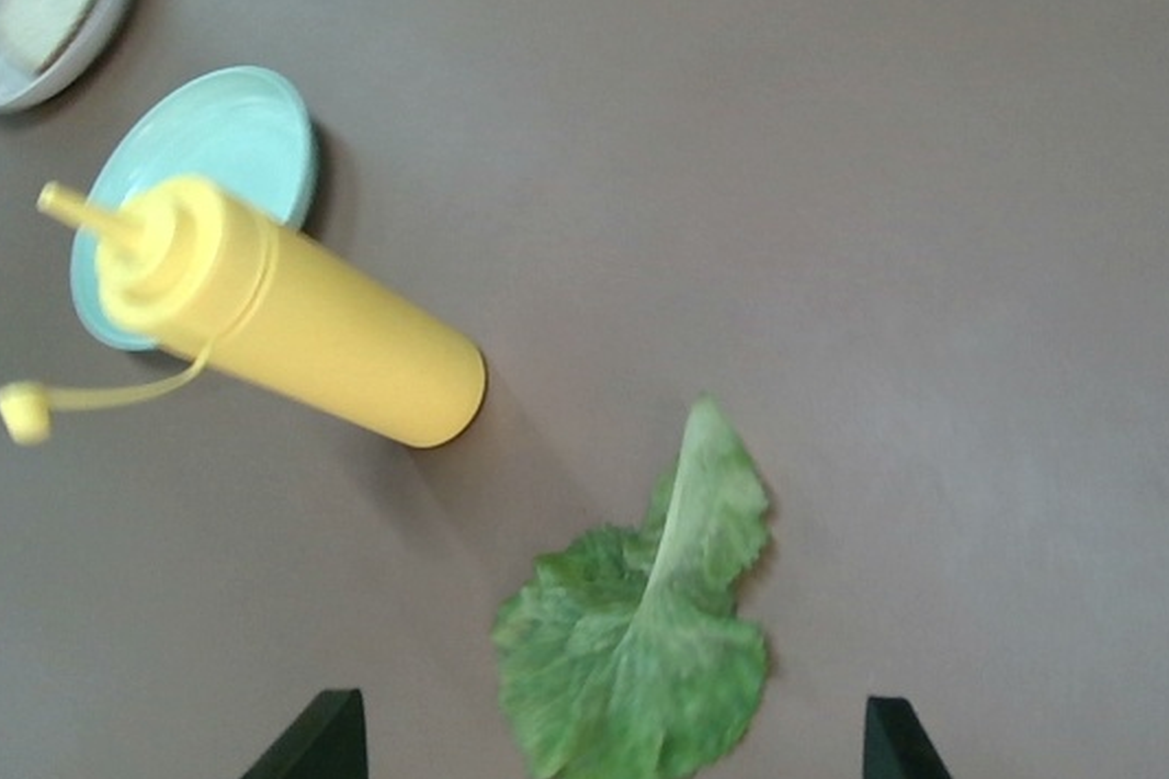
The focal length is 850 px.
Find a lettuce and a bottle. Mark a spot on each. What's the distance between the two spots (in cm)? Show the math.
Lettuce: at (639, 646), depth: about 34.6 cm
Bottle: at (301, 317), depth: about 32.7 cm
Difference across the image: about 18.6 cm
Depth difference = 34.6 - 32.7 = 1.9 cm
Distance = sqrt(difference across the image^2 + depth difference^2) = sqrt(18.6^2 + 1.9^2) = 18.7 cm
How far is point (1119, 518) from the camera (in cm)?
30.9
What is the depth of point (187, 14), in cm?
65.0
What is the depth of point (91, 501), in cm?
52.4
